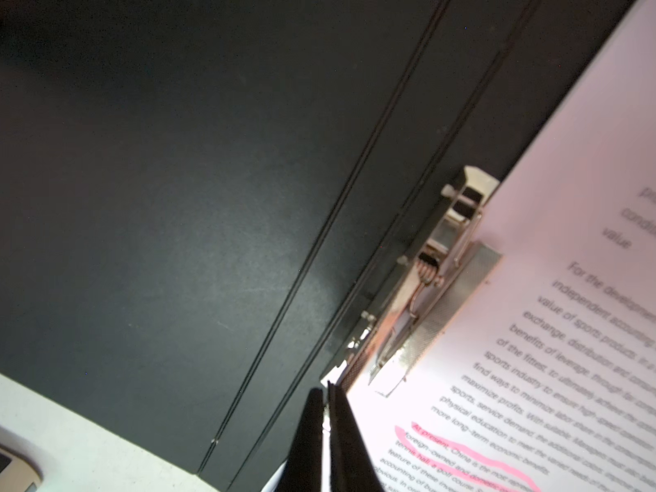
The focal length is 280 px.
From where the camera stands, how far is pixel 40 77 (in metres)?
0.093

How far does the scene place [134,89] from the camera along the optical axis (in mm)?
91

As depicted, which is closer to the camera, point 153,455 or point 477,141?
point 477,141

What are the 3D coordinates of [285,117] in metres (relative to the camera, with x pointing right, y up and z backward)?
(-0.014, 0.038, -0.088)

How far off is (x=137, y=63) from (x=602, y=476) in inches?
9.18

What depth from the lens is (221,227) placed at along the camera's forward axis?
10.4 cm

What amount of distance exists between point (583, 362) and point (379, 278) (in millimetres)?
79

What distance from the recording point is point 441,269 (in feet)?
0.314

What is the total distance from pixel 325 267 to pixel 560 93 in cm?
8.5

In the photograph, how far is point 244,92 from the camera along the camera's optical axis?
87 millimetres

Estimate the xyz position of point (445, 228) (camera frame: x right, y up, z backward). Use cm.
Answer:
(3.9, 0.5, -9.2)

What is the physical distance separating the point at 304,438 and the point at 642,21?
128 mm

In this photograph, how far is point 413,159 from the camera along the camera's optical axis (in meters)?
0.088

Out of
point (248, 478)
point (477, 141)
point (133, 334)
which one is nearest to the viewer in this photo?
point (477, 141)

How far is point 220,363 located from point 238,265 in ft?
0.167

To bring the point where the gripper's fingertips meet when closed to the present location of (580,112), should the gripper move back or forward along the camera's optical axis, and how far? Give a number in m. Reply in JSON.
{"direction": "back", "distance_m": 0.018}

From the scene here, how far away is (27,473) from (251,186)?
257mm

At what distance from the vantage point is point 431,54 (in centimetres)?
7.7

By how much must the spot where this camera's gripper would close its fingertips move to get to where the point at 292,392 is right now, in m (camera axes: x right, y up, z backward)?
(-0.014, -0.014, -0.035)

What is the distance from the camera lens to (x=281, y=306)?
4.45 inches

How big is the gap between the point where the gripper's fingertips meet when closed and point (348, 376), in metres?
0.025

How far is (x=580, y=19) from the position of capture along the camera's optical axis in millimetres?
71

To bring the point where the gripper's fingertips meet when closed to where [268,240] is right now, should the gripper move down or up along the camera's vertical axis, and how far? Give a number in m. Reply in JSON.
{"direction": "up", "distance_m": 0.052}

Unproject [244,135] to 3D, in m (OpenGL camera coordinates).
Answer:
(-0.028, 0.035, -0.091)

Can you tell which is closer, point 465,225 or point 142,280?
point 465,225

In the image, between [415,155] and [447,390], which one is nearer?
[415,155]

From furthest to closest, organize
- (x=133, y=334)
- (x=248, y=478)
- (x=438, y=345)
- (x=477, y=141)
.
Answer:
(x=248, y=478)
(x=133, y=334)
(x=438, y=345)
(x=477, y=141)
